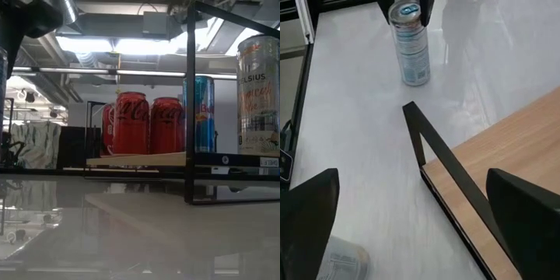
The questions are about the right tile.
Left or right of the claw is the long light-wood shelf board at <533, 156>?
(A) left (B) right
(B)
If the gripper moves 40cm in the direction it points, is it still short of the long light-wood shelf board at <533, 156>, or not?
(A) No (B) Yes
(A)
